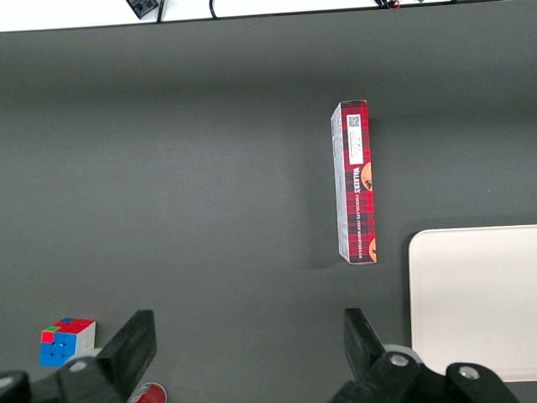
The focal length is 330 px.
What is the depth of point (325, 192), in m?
0.559
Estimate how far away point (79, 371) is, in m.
0.101
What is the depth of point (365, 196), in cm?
47.2
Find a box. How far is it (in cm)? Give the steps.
Location: (357, 241)
Endpoints: (348, 101), (358, 262)
Size in the image = sqrt((358 - 348)^2 + (262 - 101)^2) = 161 px
Actual size: about 23.5 cm
Distance = focal length * actual size / size in the image = 330 * 23.5 / 161 = 48.2 cm
